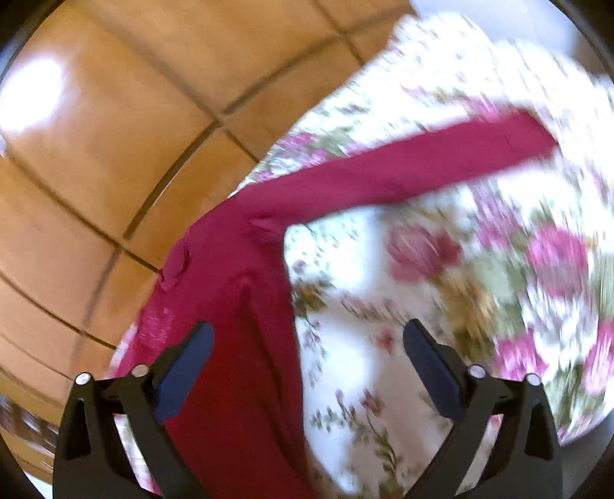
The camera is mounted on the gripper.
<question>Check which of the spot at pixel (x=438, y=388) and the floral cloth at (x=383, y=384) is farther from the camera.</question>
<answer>the floral cloth at (x=383, y=384)</answer>
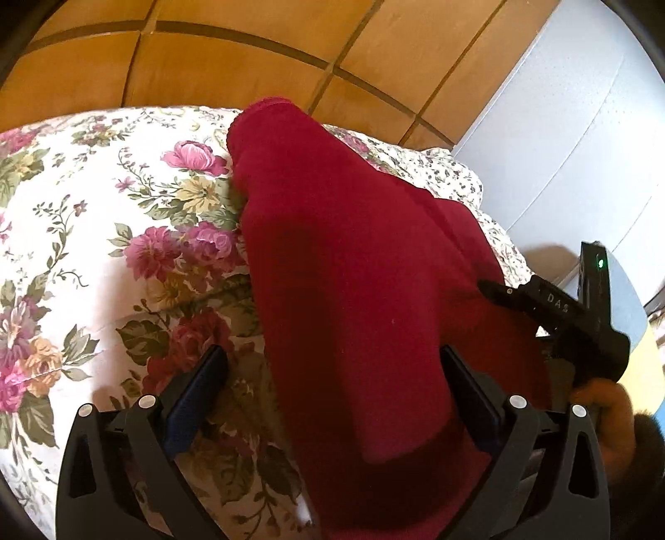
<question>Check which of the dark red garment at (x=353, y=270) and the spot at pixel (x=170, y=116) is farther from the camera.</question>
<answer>the spot at pixel (x=170, y=116)</answer>
